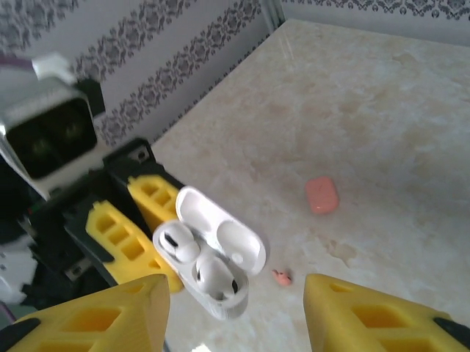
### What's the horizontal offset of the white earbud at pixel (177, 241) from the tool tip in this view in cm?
2.8 centimetres to the left

